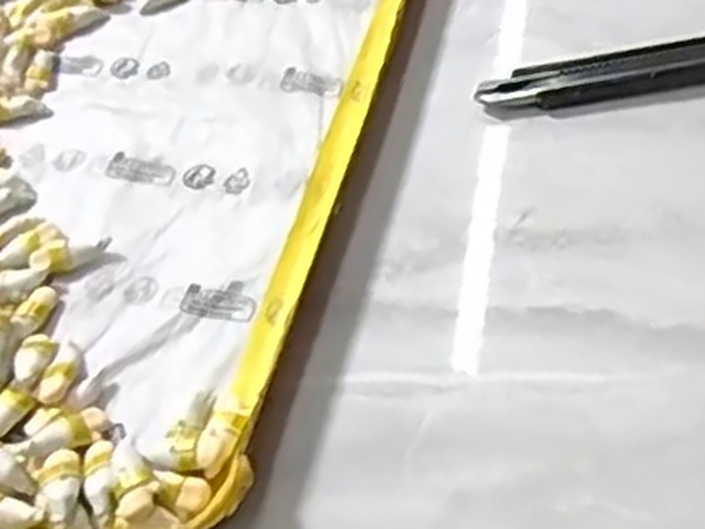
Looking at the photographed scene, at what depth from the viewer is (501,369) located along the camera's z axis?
0.815 ft

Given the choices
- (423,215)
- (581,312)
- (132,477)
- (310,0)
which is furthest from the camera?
(310,0)

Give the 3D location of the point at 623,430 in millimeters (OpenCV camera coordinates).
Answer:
(66, 41, 234)

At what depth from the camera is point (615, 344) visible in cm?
24.8

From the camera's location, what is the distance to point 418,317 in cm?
26.2

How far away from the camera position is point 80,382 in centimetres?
25.7

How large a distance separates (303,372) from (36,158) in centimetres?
11.7

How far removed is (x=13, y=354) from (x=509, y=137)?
15.0 centimetres

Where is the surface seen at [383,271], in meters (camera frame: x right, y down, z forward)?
(0.009, 0.002, 0.272)

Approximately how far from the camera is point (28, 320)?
270 millimetres

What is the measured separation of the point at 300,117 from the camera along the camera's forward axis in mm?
304

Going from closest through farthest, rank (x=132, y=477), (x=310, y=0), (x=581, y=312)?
1. (x=132, y=477)
2. (x=581, y=312)
3. (x=310, y=0)

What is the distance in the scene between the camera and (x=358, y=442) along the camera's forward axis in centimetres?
24.3

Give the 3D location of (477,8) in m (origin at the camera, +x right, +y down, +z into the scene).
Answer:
(0.043, -0.089, 0.329)

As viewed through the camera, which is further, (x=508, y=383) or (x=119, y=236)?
(x=119, y=236)

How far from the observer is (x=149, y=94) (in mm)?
322

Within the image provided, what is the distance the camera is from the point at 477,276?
266 millimetres

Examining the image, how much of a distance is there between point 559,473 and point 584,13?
0.16m

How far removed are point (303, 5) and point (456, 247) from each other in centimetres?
11.4

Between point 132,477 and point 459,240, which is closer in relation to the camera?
point 132,477

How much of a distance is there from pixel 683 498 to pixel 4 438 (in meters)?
0.16

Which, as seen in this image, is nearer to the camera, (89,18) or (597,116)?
(597,116)

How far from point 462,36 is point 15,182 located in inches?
5.80
